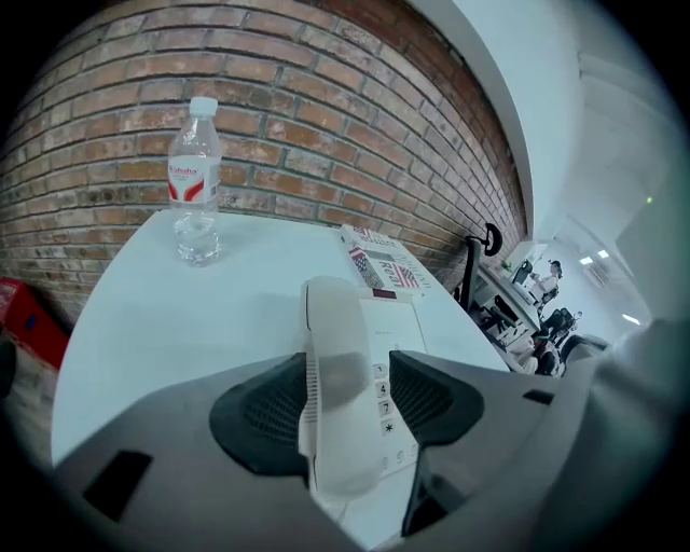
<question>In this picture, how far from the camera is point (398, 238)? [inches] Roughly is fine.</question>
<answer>26 inches.</answer>
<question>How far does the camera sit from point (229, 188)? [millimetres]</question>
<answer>308 millimetres.</answer>
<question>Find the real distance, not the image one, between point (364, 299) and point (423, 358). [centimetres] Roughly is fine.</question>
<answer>12 centimetres.</answer>
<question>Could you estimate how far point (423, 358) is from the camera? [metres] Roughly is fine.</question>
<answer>0.07 metres.</answer>
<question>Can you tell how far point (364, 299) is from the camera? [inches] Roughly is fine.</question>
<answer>8 inches.</answer>
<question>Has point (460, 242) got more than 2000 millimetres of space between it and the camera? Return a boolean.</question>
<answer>False</answer>
